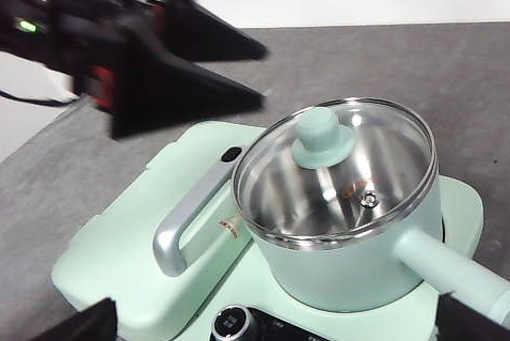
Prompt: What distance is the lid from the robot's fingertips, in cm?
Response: 24 centimetres

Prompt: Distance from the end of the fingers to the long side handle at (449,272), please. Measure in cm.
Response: 21 centimetres

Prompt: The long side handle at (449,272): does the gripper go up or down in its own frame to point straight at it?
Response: down

